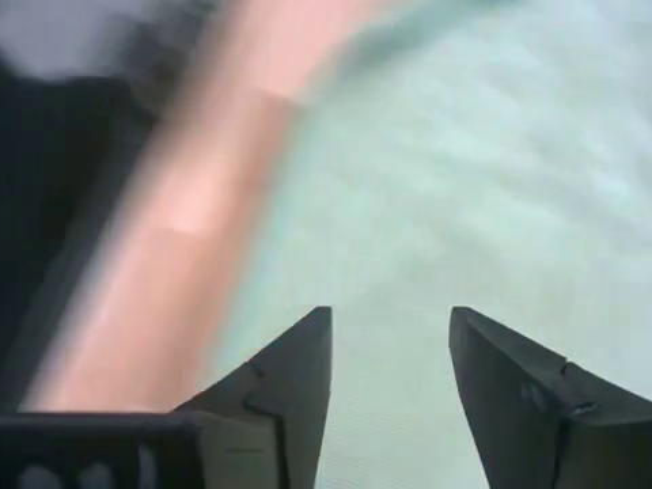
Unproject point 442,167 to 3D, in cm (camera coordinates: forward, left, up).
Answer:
(27.1, -7.3, 4.8)

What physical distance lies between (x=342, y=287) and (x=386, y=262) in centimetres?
2.9

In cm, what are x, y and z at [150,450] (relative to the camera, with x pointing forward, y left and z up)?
(3.6, 1.4, -1.6)

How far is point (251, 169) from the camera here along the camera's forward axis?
0.285 m

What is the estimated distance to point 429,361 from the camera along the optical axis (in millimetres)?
231

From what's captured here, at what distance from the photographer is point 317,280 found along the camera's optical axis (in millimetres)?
254

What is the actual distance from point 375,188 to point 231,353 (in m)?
0.128

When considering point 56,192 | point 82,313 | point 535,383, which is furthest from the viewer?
point 56,192

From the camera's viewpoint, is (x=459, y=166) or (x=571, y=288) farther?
(x=459, y=166)

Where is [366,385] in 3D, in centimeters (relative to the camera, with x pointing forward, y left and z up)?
(23.1, -2.1, -7.4)

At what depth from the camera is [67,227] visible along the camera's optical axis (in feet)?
0.929

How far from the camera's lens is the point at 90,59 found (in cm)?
33.0

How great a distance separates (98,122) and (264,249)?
15.3 cm

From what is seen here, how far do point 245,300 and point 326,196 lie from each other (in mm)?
80

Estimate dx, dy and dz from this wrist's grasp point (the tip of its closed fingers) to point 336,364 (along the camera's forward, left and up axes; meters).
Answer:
(0.128, 0.011, -0.046)

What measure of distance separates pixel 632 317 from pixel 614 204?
0.221 feet

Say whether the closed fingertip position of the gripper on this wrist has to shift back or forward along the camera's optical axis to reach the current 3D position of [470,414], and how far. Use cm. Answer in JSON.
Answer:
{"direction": "back", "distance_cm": 1.8}

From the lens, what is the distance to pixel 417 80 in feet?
0.971

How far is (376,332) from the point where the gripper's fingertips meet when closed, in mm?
135

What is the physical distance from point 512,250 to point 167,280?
7.94 inches

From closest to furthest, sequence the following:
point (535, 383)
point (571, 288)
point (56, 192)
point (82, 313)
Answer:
point (535, 383), point (571, 288), point (82, 313), point (56, 192)

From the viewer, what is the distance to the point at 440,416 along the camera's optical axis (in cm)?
22.1

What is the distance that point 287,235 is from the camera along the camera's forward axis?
0.266m

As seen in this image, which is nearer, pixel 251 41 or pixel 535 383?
pixel 535 383

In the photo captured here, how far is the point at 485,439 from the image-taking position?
0.084 meters

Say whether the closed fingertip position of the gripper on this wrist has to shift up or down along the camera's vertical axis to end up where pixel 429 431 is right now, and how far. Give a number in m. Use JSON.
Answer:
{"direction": "down", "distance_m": 0.076}
